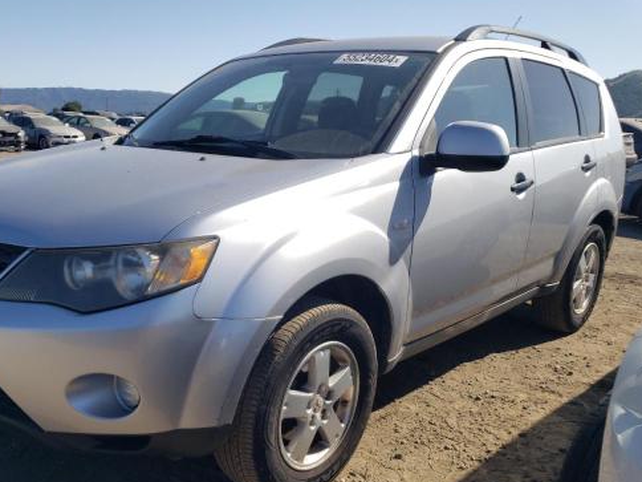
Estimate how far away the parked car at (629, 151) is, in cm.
542.6
